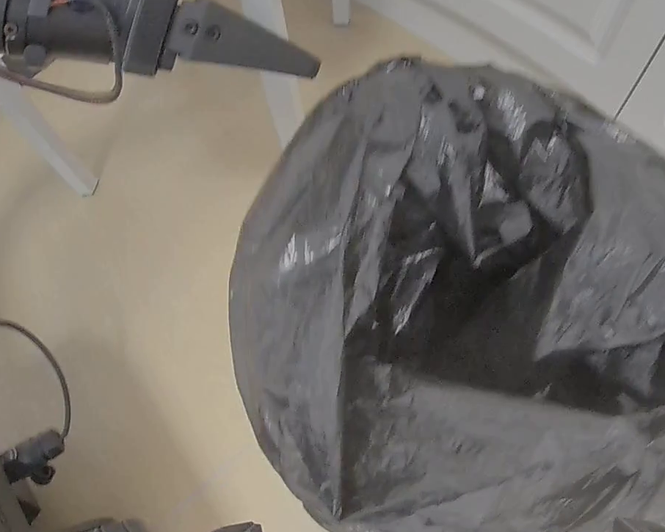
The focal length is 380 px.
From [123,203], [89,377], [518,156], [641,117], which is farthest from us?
[123,203]

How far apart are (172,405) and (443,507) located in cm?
35.3

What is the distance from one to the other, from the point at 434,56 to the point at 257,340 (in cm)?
62.3

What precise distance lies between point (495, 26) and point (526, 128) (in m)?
0.425

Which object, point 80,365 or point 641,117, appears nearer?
point 641,117

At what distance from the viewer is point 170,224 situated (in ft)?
1.606

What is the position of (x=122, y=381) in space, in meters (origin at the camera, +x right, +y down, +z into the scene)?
(-0.242, 0.118, 0.404)

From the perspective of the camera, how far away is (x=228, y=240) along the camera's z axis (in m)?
0.464

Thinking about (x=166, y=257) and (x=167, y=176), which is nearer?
(x=166, y=257)

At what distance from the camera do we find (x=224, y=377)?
38.8 cm

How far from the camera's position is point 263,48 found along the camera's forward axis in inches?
6.88

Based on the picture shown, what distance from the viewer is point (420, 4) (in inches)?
22.03

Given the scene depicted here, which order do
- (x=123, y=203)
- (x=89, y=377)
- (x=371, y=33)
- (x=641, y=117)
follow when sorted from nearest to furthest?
(x=641, y=117) < (x=89, y=377) < (x=123, y=203) < (x=371, y=33)

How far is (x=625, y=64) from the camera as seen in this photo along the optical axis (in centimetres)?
32.3

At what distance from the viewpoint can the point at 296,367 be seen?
0.380 feet

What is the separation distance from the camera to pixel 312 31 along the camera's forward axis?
0.660 meters

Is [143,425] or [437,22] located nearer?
[143,425]

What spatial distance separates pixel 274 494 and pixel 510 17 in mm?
621

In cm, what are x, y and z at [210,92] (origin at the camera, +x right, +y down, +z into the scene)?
(-20.2, -27.8, 60.5)

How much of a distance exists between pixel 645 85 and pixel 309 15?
1.968 feet

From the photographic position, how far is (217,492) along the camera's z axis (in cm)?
33.6

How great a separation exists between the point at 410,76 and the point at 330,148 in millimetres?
56

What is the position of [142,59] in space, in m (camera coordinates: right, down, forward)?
(-0.087, -0.093, 0.160)
